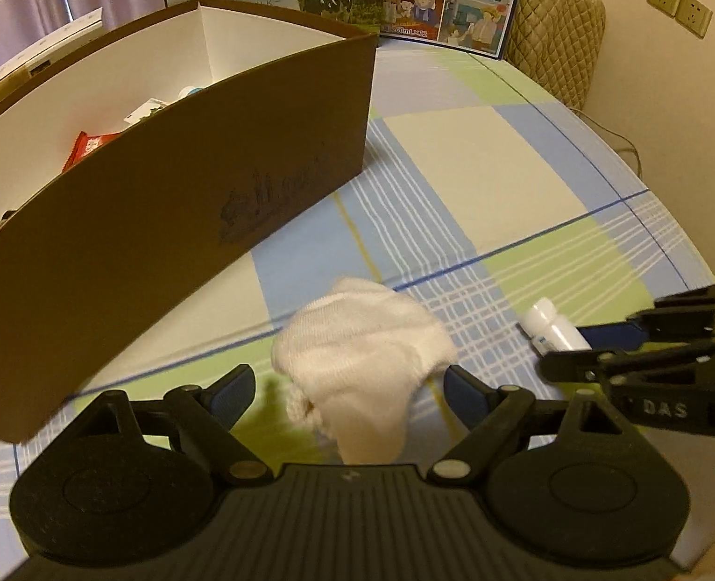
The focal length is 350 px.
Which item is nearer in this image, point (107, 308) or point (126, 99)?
point (107, 308)

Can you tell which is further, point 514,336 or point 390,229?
point 390,229

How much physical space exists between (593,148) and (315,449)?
17.46 inches

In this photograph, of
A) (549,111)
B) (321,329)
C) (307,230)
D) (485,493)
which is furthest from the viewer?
(549,111)

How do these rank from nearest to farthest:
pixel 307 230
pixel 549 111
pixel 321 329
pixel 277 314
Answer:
pixel 321 329
pixel 277 314
pixel 307 230
pixel 549 111

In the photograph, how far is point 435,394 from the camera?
187 mm

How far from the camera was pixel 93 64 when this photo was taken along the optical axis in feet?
0.68

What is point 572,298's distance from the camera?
0.738 ft

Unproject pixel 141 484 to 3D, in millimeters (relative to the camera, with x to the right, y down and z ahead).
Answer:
(-40, 36, 48)

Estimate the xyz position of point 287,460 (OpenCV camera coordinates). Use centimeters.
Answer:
(-3.6, 8.9, 16.3)

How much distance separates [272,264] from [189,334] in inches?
2.76

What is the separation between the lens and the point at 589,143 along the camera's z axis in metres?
0.34

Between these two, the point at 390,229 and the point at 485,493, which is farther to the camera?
the point at 390,229

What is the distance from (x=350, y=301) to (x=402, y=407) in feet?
0.20

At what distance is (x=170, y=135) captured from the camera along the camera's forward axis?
12.3 centimetres

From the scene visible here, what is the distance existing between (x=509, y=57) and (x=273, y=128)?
2.064 feet

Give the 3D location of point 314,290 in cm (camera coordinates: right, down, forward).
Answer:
(-2.7, 0.0, 21.5)

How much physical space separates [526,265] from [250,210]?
0.20 m

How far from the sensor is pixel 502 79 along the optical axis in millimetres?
400

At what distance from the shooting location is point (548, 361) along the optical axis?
17.7 centimetres

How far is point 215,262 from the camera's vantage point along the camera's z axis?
20.6 cm

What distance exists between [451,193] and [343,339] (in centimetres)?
17.6

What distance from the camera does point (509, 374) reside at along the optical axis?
0.636 ft
